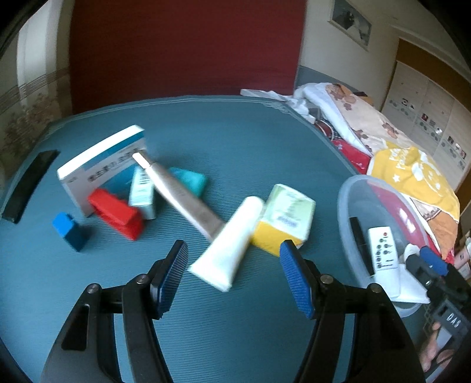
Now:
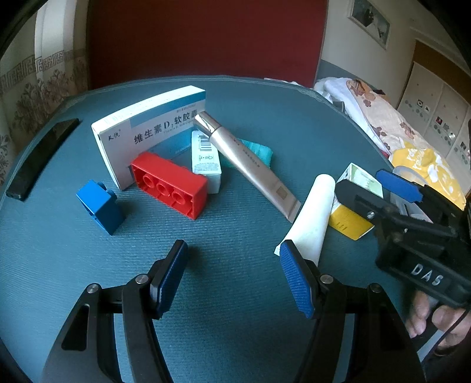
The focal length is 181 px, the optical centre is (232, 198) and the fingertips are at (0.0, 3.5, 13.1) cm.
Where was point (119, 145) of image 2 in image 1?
[79, 185]
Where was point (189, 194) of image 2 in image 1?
[122, 223]
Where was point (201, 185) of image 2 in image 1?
[130, 216]
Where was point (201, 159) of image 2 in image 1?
[138, 192]
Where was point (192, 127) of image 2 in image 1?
[135, 163]
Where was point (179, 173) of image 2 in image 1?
[118, 206]
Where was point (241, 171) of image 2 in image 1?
[169, 201]
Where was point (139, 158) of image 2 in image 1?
[93, 194]
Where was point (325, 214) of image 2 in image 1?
[245, 235]
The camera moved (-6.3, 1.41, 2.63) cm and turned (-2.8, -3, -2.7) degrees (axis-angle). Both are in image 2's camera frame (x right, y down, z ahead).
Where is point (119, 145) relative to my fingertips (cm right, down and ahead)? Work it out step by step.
Same point in image 1: (79, 185)
Lens distortion: too large to triangulate
Depth ≈ 11.8 cm
Right of the camera ≈ -8.9 cm
Down from the camera ≈ -4.1 cm
From the fingertips = (right, down, depth) - fingertips = (-8.9, -4.1, 11.8) - (0.0, 3.5, 13.1) = (-8.9, -7.6, -1.3) cm
Between the fingers? no
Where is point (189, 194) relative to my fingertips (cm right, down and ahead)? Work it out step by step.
Same point in image 1: (122, 223)
Lens distortion: too large to triangulate
Depth ≈ 12.0 cm
Right of the camera = (x - centre x) * depth / focal length = (189 - 232) * 12.0 / 181 = -2.9 cm
Down from the camera = (y - centre y) * depth / focal length = (194 - 198) * 12.0 / 181 = -0.3 cm
From the fingertips = (right, down, depth) - fingertips = (-2.9, -0.3, 12.0) - (0.0, 3.5, 13.1) = (-2.9, -3.8, -1.1) cm
Between the fingers? no
